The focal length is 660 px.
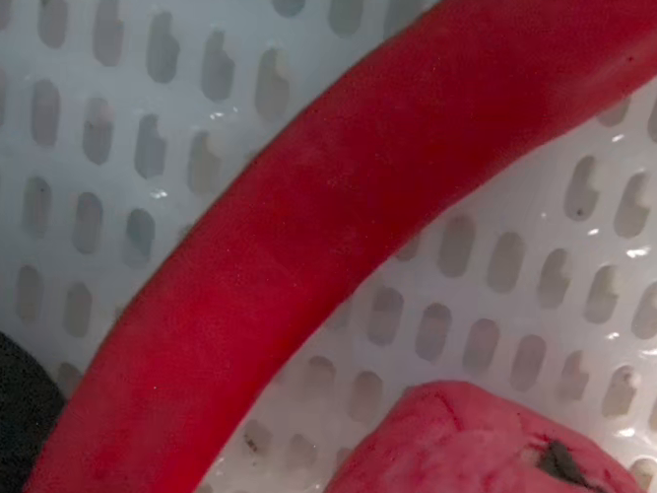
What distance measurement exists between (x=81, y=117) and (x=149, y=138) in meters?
0.01

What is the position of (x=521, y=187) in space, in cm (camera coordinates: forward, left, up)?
(12.3, -3.7, 1.0)

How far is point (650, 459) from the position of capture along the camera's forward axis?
12.3 cm

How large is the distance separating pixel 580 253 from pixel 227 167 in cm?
6.9

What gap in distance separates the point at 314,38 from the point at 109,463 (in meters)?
0.07

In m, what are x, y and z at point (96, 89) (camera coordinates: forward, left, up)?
(0.137, 0.040, 0.025)

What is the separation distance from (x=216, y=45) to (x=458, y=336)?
0.218ft

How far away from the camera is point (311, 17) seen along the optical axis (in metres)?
0.13

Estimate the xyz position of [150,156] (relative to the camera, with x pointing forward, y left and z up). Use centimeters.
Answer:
(13.7, 3.2, 1.4)

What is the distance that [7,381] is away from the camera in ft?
0.37

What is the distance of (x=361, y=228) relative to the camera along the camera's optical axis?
0.347 feet

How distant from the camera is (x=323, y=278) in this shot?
0.352 ft

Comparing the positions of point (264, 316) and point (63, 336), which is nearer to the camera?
point (264, 316)

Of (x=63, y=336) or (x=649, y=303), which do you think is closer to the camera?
(x=649, y=303)

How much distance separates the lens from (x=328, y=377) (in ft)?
0.45

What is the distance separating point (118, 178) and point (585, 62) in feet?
0.29

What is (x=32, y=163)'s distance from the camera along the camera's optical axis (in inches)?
5.61

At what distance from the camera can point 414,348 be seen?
13.2cm

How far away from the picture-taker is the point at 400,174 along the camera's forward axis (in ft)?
0.34

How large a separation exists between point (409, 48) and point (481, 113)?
0.045ft
